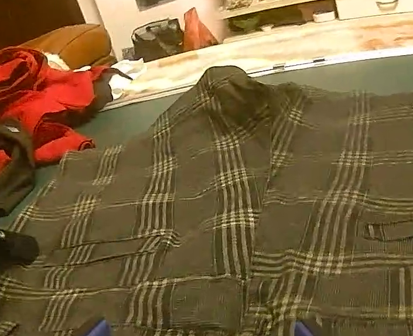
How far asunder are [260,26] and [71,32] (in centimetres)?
95.4

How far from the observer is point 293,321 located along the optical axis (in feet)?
0.527

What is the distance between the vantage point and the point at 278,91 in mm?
342

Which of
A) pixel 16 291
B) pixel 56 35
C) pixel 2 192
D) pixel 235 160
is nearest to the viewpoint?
pixel 16 291

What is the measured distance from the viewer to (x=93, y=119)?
1.860 ft

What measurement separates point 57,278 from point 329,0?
1993 millimetres

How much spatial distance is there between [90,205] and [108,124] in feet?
0.739

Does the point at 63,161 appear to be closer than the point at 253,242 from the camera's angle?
No

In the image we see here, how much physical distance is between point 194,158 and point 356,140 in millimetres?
126

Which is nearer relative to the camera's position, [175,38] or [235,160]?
[235,160]

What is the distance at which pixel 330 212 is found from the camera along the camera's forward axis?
0.223 metres

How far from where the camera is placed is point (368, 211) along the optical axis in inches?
8.65

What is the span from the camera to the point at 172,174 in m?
0.341

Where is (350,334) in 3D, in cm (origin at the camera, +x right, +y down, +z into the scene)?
(5.5, 6.2, 15.0)

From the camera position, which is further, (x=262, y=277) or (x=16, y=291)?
(x=16, y=291)

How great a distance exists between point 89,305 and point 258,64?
0.475 meters

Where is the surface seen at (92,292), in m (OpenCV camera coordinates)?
(-0.063, 0.068, 0.227)

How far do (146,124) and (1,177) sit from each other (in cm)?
17.1

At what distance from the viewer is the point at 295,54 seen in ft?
2.011

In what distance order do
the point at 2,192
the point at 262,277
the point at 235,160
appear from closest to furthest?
the point at 262,277
the point at 235,160
the point at 2,192

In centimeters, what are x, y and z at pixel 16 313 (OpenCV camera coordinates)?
(-11.4, 8.4, 23.1)

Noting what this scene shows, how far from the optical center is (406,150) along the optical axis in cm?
26.5

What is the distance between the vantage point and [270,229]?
0.225m
